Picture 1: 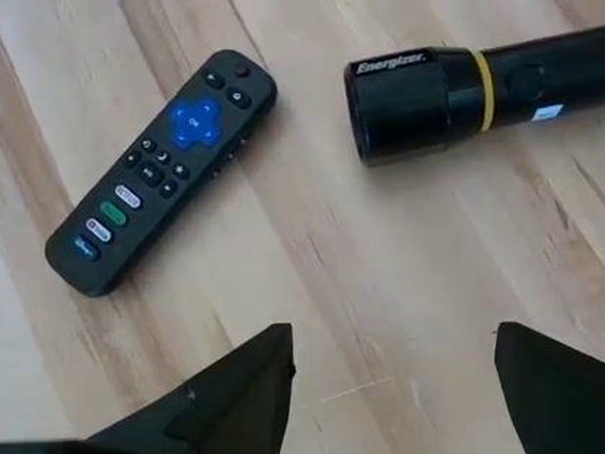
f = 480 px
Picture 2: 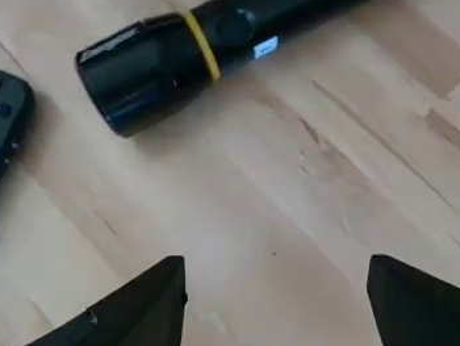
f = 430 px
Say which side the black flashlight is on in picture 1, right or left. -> right
